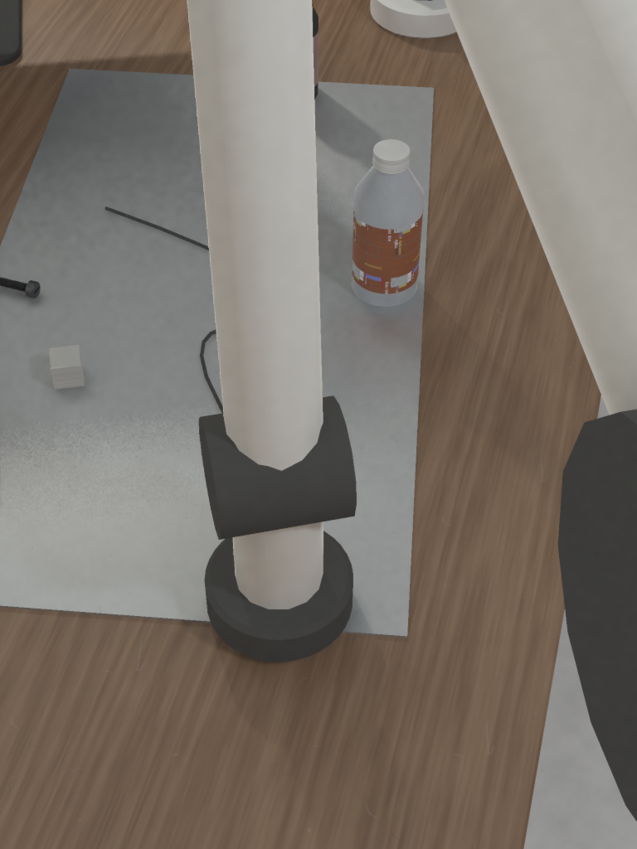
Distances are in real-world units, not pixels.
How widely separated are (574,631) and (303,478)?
1.834 ft

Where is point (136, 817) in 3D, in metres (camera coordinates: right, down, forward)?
(-0.116, 0.251, 0.848)

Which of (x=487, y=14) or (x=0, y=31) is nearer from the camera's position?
(x=487, y=14)

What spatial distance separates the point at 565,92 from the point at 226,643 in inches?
28.27

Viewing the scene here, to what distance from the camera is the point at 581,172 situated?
25.0 centimetres

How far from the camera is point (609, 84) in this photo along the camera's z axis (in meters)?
0.249

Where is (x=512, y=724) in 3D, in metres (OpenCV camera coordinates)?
(0.130, 0.202, 0.896)

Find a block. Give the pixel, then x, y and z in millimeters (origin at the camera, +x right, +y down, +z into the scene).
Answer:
(66, 366), at (-206, -47, 1088)

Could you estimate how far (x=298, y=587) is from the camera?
2.955 feet

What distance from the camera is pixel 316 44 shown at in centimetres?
135.5

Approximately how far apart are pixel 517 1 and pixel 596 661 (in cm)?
13.1

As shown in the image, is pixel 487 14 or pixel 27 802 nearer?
pixel 487 14

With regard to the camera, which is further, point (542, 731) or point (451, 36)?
point (451, 36)

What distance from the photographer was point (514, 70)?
0.268 meters

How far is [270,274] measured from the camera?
2.365 ft

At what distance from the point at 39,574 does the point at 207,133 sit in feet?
1.376

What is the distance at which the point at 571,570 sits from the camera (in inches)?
10.05

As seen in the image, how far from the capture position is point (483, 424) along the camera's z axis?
1083 mm
